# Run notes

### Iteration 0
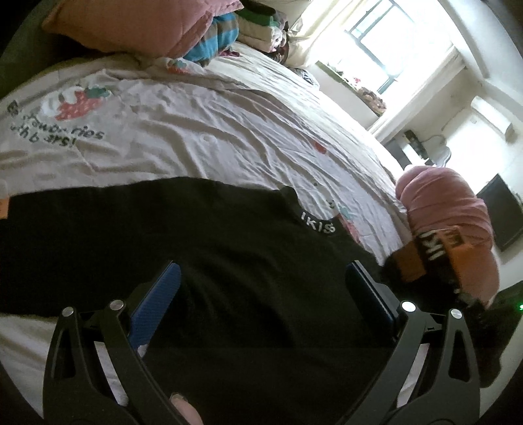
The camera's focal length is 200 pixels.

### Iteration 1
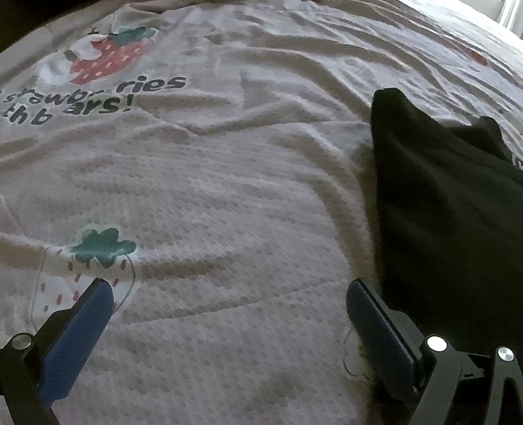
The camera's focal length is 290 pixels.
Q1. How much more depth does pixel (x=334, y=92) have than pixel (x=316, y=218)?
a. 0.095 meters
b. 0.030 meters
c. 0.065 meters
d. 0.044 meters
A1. c

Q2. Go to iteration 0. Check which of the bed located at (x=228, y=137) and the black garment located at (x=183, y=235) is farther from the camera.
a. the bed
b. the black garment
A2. a

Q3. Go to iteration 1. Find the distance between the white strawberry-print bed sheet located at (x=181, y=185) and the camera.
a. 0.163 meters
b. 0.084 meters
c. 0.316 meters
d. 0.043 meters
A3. a

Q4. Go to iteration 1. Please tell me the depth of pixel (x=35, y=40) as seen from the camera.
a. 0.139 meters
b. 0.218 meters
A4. b

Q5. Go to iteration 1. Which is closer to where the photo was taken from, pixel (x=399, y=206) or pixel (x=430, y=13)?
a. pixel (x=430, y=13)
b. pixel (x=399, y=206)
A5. b

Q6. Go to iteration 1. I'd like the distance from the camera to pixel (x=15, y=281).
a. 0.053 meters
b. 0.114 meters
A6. b

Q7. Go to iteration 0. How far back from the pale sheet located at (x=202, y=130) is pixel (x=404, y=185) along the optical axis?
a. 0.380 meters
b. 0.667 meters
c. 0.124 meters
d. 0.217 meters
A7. a

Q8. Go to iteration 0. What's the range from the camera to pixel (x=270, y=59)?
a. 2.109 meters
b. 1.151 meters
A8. b

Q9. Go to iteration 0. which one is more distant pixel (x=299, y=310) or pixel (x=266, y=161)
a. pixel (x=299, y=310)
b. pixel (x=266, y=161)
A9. b

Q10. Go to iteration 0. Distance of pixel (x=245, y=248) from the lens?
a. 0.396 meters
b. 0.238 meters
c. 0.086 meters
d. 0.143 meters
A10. b

